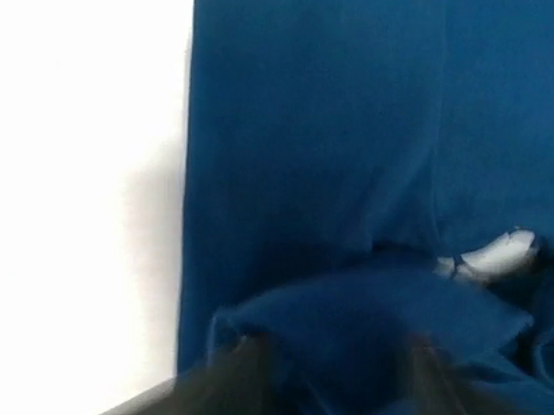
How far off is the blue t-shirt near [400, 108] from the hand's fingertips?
approx. 77mm
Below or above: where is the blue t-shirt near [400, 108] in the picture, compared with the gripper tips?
above
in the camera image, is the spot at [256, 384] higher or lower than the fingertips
lower
